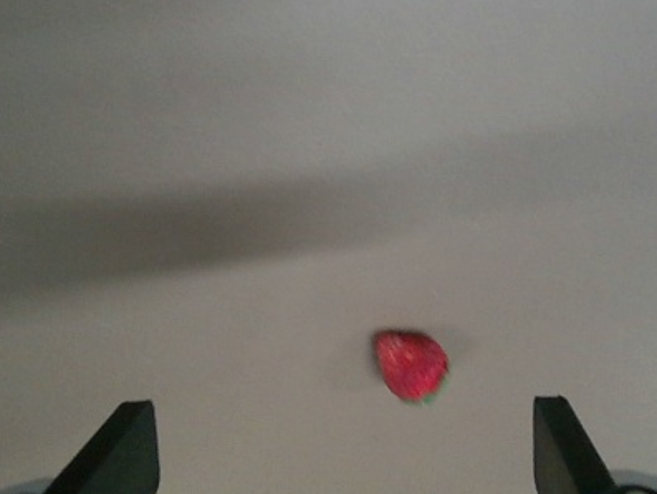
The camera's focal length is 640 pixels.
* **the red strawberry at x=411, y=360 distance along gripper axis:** 13.2 centimeters
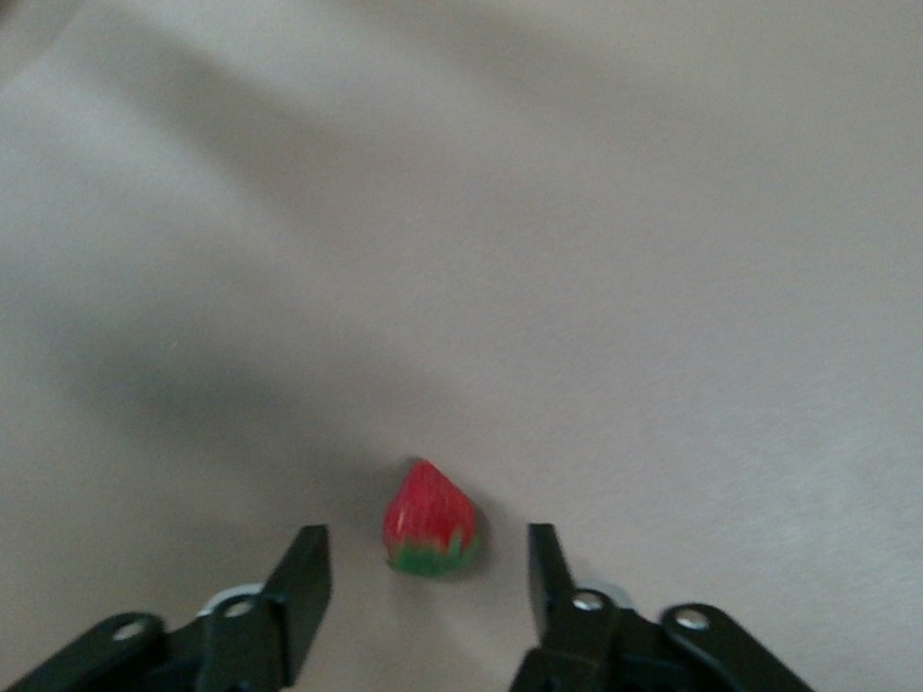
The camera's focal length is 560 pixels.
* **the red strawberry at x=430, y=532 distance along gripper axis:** 2.6 centimeters
